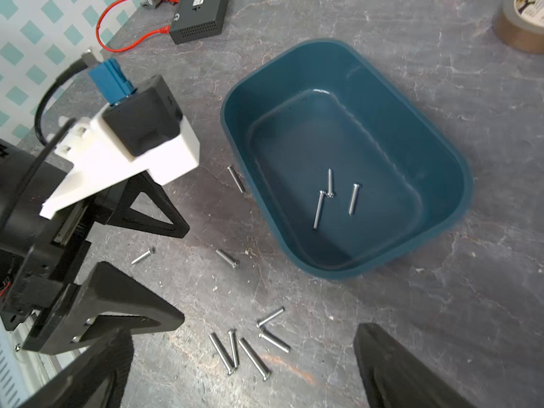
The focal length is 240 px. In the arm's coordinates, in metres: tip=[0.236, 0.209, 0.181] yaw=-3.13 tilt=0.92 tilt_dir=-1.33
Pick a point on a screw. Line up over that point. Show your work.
Screw: at (354, 192)
Going straight down, the gripper lands at: (292, 333)
Offset right in the image ≈ 0.081 m
Offset up in the image ≈ 0.137 m
Image right, in the arm's axes = (cos(yaw), sin(yaw)) = (cos(-3.13), sin(-3.13)) = (-1.000, -0.012)
Image up, in the arm's axes = (-sin(yaw), cos(yaw)) = (0.012, -1.000)
Move = offset right × image right + offset up × image up = 0.081 × (-1.000, -0.012) + 0.137 × (0.012, -1.000) = (-0.079, -0.138) m
New position = tip + move = (0.236, 0.209) + (-0.079, -0.138) = (0.157, 0.071) m
Length of the move = √((-0.079)² + (-0.138)²) = 0.159 m
Already lined up (within 0.02 m)? 0.159 ≥ 0.02, so no
